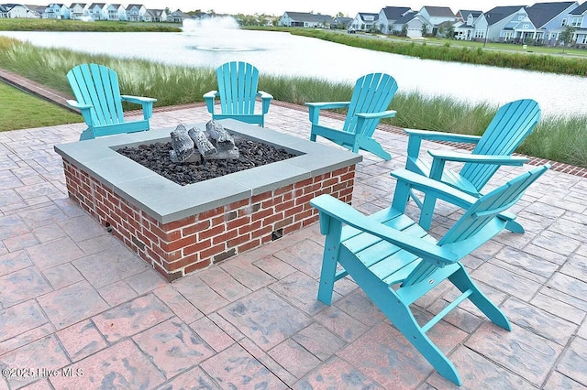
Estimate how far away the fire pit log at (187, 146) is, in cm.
299.2
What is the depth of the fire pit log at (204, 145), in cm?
301.2
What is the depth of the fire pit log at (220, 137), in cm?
308.6
